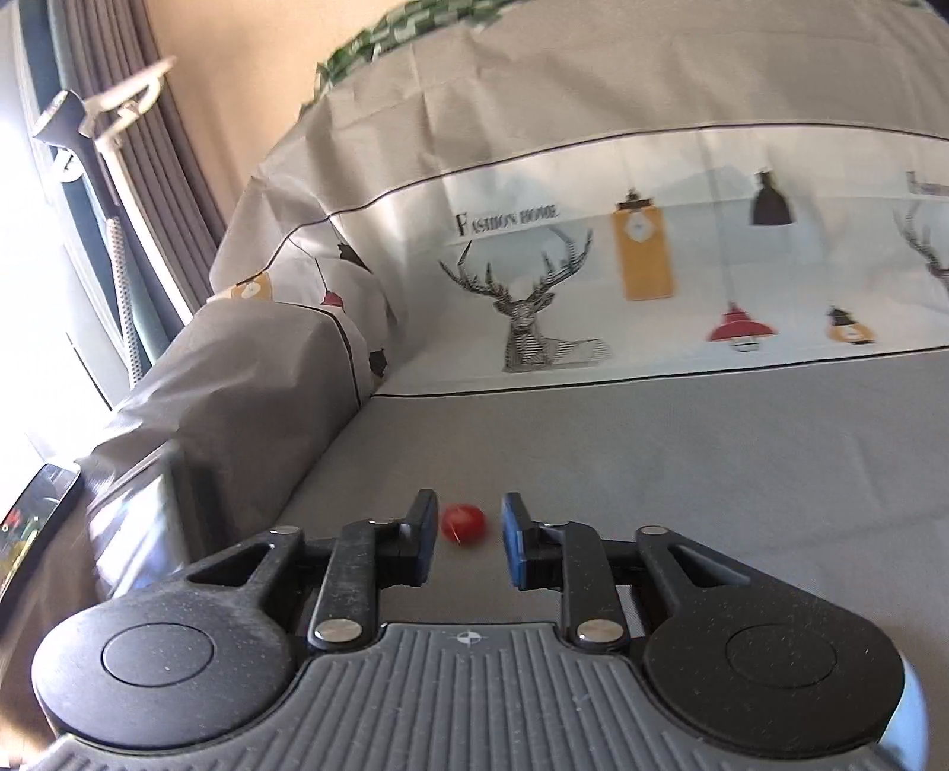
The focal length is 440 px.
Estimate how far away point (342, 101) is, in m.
0.51
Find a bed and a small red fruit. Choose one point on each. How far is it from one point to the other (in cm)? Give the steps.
Bed: at (682, 451), depth ≈ 33.6 cm
Small red fruit: at (463, 523), depth ≈ 32.0 cm
Gap in the image plane ≈ 18.7 cm
Depth gap = 33.6 − 32.0 = 1.6 cm
Distance = √(gap in the image plane² + depth gap²) = √(18.7² + 1.6²) = 18.8 cm
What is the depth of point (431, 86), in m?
0.46
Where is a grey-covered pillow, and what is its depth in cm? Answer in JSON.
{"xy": [238, 386], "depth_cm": 35.9}
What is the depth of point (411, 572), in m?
0.10
